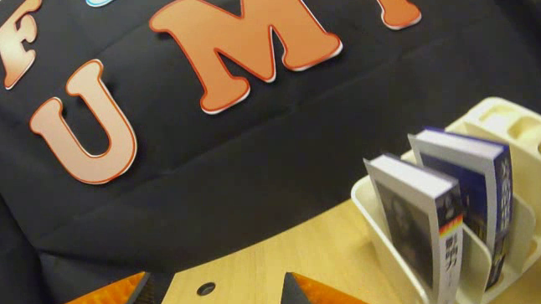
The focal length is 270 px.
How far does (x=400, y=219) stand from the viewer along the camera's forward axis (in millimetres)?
314

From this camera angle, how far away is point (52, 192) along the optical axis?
0.610 meters

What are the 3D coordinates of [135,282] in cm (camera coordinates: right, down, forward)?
(-6.9, 8.0, 11.3)

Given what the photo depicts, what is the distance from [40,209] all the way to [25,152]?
0.229m

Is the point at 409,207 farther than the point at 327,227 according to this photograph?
No

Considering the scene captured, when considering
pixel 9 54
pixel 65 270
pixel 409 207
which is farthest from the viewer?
pixel 65 270

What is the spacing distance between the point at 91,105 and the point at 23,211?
0.539 m

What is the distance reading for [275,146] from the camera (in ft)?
2.187

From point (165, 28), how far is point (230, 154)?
0.387m

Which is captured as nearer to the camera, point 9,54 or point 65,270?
point 9,54

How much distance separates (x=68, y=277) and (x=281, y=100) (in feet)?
3.213

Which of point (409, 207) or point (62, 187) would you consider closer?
point (409, 207)

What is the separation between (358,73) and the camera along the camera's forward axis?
2.023 ft

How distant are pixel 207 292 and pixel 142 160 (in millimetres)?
431

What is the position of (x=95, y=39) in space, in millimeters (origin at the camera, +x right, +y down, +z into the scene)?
(-430, -345, 527)

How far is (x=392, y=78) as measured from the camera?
60.1cm

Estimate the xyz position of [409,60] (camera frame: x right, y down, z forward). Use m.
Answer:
(0.361, -0.256, 0.571)

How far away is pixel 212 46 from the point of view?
56.4 centimetres

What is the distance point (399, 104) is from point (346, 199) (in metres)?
0.333

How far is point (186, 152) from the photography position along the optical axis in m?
0.637

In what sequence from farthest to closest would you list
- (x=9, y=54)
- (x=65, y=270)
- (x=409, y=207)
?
(x=65, y=270), (x=9, y=54), (x=409, y=207)

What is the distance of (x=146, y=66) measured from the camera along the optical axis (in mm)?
560

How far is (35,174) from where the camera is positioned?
1.928 ft
